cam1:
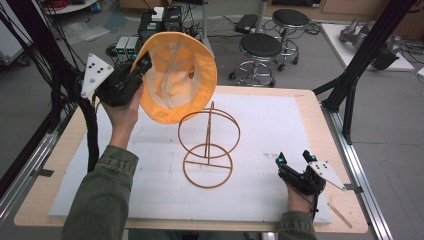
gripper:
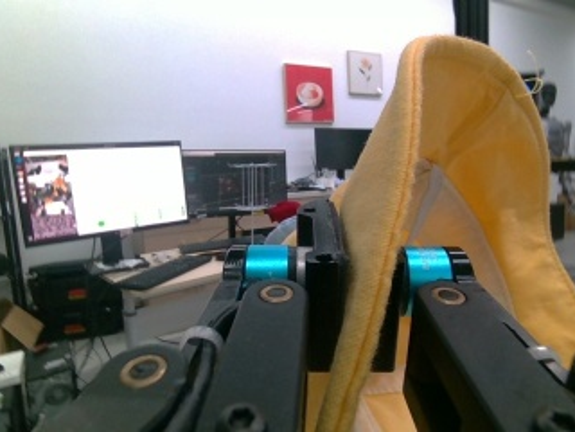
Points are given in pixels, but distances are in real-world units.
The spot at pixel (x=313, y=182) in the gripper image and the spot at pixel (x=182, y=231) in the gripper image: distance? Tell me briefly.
Approximately 1.26 meters.

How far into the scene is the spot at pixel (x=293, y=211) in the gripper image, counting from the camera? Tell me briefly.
Approximately 1.78 meters.

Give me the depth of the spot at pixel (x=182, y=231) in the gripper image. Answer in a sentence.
I'd estimate 2.46 meters.

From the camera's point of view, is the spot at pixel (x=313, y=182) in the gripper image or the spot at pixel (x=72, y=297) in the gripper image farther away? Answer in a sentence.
The spot at pixel (x=313, y=182) in the gripper image sits farther back.

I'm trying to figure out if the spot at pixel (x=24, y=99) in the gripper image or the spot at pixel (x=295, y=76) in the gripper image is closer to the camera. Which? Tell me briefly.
Closer: the spot at pixel (x=24, y=99) in the gripper image

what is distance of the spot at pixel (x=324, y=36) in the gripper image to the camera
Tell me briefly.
Around 3.63 meters.

